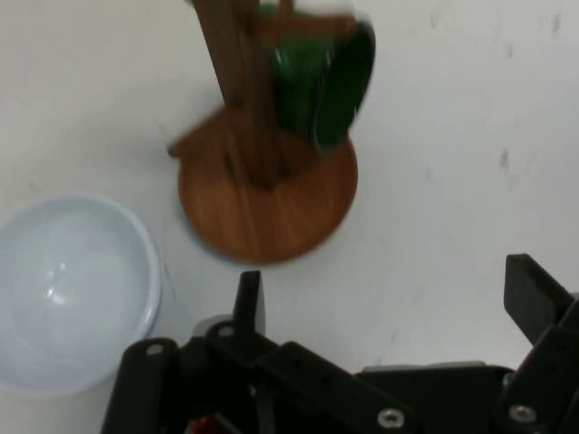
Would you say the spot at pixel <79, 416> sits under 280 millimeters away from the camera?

no

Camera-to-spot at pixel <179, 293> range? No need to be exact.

431 millimeters

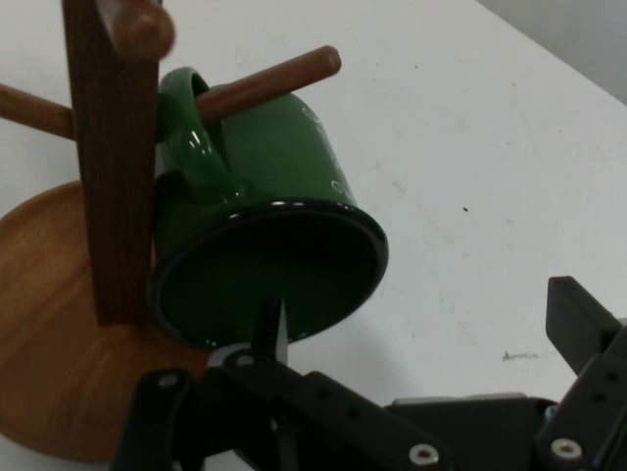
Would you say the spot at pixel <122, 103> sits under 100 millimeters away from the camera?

no

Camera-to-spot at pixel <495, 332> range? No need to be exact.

334 millimeters

